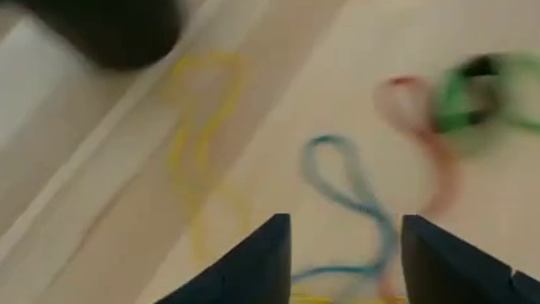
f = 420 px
the surface at (414,287) / the surface at (505,89) distance:
210 mm.
the surface at (275,223) camera depth:
99 mm.
distance from camera to the surface at (505,89):
254 mm.
range the surface at (51,224) to the surface at (218,145):
108 mm.
line length the surface at (296,199) to the surface at (275,223):
142 mm.
the surface at (296,199) distance from viewpoint:
240 mm.
camera-nearest of the surface at (51,224) and the surface at (414,287):
The surface at (414,287).
distance camera to the surface at (218,145):
261 mm.
